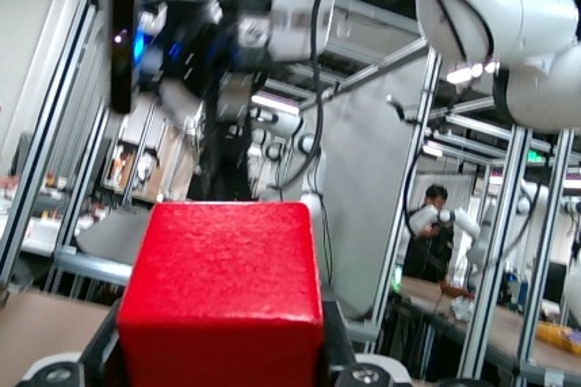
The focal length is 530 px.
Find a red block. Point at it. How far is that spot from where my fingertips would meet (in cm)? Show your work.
Where the fingertips would meet: at (226, 327), depth ≈ 16.4 cm
Red block: at (220, 313), depth ≈ 12.8 cm
Ahead = object depth − fingertip depth = 12.8 − 16.4 = -3.6 cm
Right of the fingertips ≈ 0.1 cm
Down from the fingertips ≈ -1.7 cm
Distance = √(ahead² + right² + down²) = √((-3.6)² + 0.1² + (-1.7)²) = 4.0 cm
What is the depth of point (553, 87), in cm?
62.0
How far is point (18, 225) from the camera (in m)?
1.153
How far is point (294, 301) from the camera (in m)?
0.131
